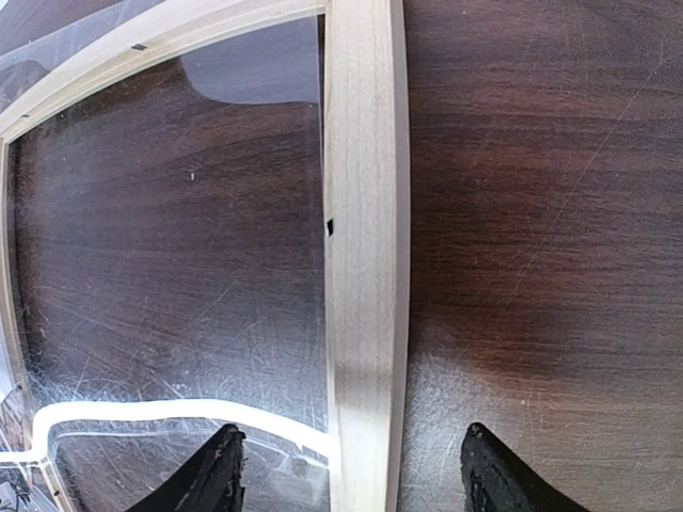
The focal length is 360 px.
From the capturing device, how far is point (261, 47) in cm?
13.0

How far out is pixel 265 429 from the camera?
14.7 cm

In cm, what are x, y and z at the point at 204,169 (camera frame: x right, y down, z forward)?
(-6.1, -3.6, 14.4)

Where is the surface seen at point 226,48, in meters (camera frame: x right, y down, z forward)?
(-0.053, -0.090, 0.135)

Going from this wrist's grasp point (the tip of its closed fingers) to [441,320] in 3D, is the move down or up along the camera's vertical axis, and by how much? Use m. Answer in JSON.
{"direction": "up", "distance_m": 0.032}

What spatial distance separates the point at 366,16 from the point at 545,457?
164mm

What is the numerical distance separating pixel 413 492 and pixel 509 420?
0.171ft

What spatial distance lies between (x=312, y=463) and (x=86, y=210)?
0.187 metres

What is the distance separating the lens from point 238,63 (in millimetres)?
134

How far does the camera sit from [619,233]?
0.095 m

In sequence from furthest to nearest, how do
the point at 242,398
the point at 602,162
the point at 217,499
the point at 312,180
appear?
1. the point at 242,398
2. the point at 312,180
3. the point at 602,162
4. the point at 217,499

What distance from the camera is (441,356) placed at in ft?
0.390

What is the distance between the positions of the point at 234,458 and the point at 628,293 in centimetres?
13.2

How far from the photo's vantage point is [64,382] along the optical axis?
214 millimetres

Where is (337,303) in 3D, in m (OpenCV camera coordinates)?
(-0.003, 0.014, 0.101)

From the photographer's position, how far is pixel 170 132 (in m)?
0.149

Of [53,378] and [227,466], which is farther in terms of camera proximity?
[53,378]

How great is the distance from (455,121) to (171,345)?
159mm

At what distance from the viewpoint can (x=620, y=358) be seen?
97mm

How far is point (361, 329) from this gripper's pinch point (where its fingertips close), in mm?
35

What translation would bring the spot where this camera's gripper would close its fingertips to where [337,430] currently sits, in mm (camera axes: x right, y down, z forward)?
(-5, 1, 13)

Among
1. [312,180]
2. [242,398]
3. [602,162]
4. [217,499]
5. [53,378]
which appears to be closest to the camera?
[217,499]

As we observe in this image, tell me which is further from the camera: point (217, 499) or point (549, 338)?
point (549, 338)

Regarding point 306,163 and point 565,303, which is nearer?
point 565,303

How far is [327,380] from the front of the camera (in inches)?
5.28

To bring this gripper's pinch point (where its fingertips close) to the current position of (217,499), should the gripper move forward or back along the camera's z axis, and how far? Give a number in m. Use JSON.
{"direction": "back", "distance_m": 0.020}

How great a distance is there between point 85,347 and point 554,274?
0.263 metres
